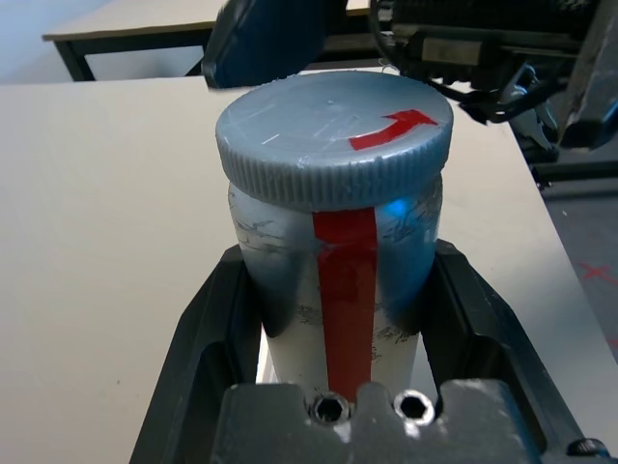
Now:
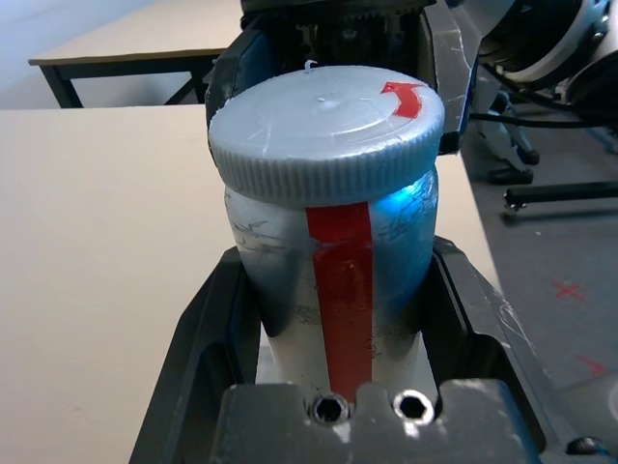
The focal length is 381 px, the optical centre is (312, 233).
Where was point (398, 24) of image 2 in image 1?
out of view
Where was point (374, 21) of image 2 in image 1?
out of view
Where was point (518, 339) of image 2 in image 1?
on the gripper
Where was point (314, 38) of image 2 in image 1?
out of view
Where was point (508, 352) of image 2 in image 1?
on the gripper
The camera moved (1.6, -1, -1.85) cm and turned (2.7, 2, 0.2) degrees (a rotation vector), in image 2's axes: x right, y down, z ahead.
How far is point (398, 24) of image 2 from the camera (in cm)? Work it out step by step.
Same point in image 1: out of view, so can't triangulate
Depth by eye ≈ 14.8 cm
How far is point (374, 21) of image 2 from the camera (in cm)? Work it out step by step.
Same point in image 1: out of view, so can't triangulate
Depth by eye ≈ 14.7 cm
